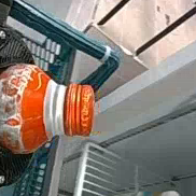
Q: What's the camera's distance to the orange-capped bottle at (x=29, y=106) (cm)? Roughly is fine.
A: The distance from the camera to the orange-capped bottle at (x=29, y=106) comes out to 14cm.
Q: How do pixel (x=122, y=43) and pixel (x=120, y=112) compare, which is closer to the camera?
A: Between pixel (x=120, y=112) and pixel (x=122, y=43), the nearer to the camera turns out to be pixel (x=120, y=112).
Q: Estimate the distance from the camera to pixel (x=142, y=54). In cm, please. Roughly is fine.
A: From the lens, pixel (x=142, y=54) is about 143cm away.
